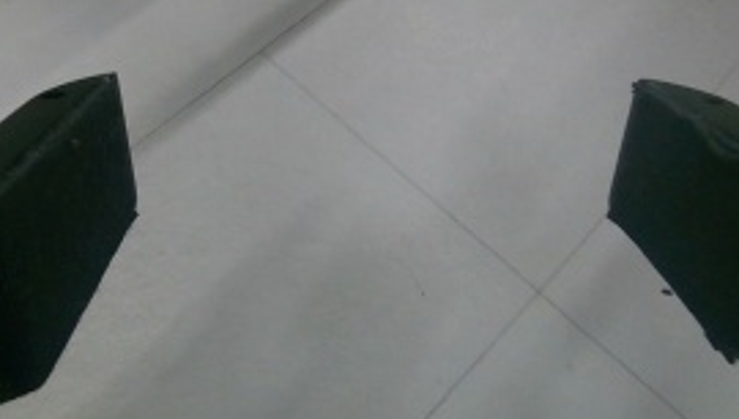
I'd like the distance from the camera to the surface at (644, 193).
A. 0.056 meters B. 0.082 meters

B

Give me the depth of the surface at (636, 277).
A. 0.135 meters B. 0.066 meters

A

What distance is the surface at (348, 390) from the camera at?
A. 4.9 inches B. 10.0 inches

A

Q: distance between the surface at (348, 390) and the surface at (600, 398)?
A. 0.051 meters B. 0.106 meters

A

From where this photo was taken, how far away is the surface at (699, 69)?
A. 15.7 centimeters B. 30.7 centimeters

A

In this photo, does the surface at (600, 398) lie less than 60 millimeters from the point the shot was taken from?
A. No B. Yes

A

